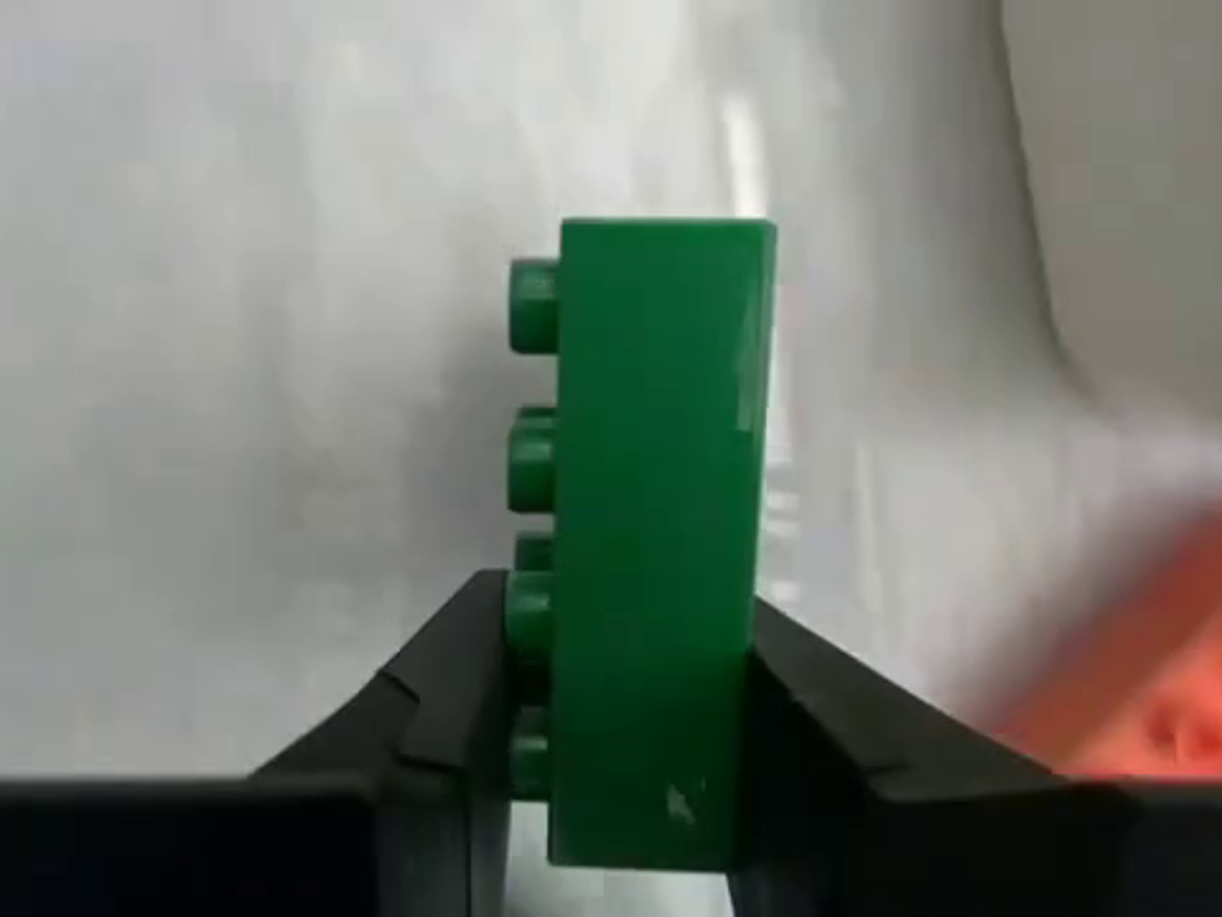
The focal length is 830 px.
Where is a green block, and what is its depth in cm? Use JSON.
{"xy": [650, 444], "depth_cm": 7.8}
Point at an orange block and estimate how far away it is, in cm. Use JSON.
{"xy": [1192, 691], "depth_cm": 12.5}
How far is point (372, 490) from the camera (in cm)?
14.6
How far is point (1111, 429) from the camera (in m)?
0.144
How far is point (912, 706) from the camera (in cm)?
6.6
